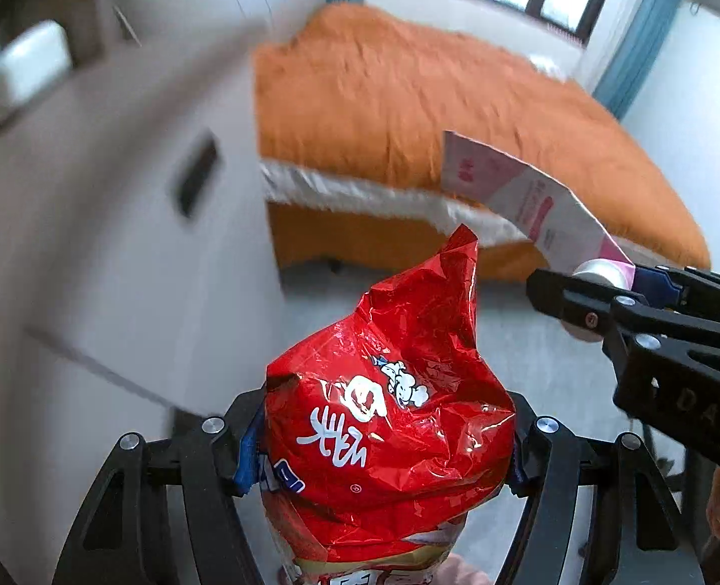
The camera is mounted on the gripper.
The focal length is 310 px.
* **depth order point (321, 439) vs point (481, 238) - farther:** Point (481, 238)
* **point (275, 248) distance to camera:** 80 cm
* **depth of point (461, 267):** 9 cm
* **point (142, 370) depth from viewpoint:** 15 cm
* **point (526, 102) depth:** 85 cm
* **estimated depth of point (219, 353):** 30 cm
* **measured distance point (219, 353) to point (142, 370):** 15 cm
